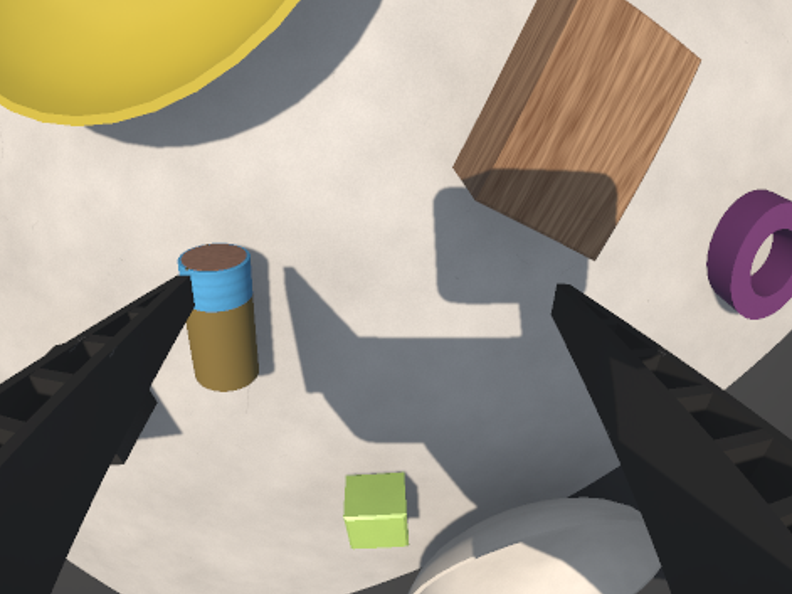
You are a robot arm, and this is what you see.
(1) Need to align with the battery at <221, 317>: what's my horizontal and vertical correction?
Solution: Left 52mm, then down 27mm
(2) sideways move needed to align with the point at <469, 403>?
Solution: Right 43mm
(3) For the next grasp on the roll of tape at <742, 246>, shift left or shift right?
Solution: Right
(4) Ignoring left-right and up-down, how far ahead of the fingers along the tool axis is the cube at <375, 510>?
Solution: Approximately 38mm
